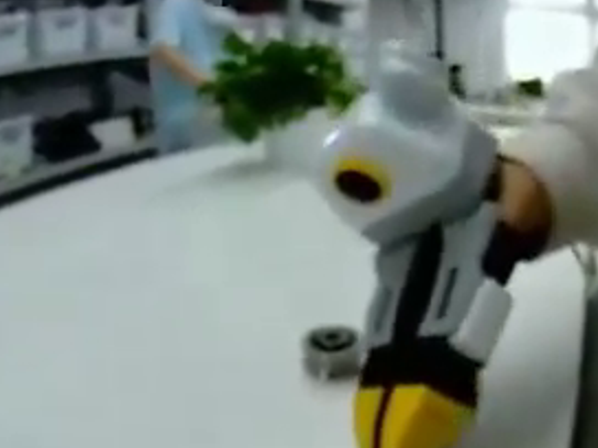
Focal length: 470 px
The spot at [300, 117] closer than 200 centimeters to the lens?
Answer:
yes
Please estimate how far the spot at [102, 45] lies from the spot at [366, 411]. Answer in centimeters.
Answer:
approximately 250.0 centimeters
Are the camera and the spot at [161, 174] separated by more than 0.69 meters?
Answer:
yes
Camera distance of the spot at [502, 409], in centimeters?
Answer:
approximately 24.0 centimeters
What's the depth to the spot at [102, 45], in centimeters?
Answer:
approximately 219.5 centimeters
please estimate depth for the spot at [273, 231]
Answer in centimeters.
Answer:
approximately 58.7 centimeters
